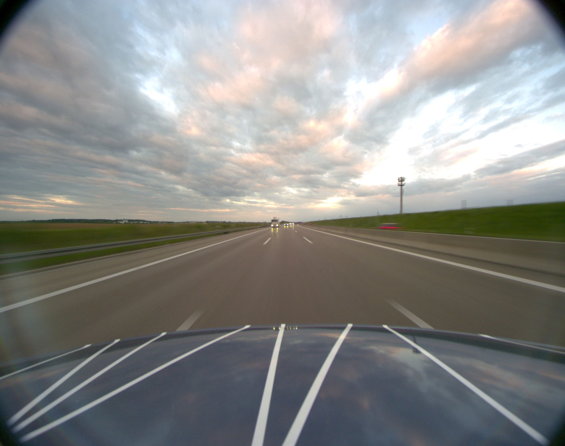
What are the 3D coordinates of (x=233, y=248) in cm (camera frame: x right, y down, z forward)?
(-348, 158, 1366)

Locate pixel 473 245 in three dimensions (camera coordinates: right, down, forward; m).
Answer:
(6.90, 0.76, 7.22)

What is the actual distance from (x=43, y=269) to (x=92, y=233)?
6062 millimetres

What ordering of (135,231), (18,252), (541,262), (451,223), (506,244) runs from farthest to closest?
(451,223), (135,231), (18,252), (506,244), (541,262)

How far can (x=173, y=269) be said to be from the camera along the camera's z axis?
7.71 m

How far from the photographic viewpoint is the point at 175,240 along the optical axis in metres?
17.2

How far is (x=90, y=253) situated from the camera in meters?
8.96

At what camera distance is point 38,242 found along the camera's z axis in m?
9.81

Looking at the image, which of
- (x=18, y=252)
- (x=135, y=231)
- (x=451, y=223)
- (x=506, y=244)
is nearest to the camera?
(x=506, y=244)

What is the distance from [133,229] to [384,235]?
19506 mm

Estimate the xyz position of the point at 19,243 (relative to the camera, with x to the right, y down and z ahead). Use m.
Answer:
(-11.92, 0.83, 8.95)

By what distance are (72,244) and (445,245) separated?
62.2 ft

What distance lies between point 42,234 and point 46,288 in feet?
25.1

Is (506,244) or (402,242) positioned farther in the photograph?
(402,242)

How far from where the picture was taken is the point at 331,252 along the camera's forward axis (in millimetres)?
10393

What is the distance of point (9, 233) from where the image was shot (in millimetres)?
8686

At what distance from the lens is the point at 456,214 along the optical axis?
1453 inches

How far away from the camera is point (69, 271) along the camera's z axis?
780 centimetres

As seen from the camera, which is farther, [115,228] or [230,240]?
[230,240]

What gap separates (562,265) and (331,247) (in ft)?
27.1

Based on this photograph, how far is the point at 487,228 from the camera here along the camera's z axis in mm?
27859

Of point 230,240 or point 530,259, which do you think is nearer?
point 530,259

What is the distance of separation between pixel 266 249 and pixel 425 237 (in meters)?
8.63
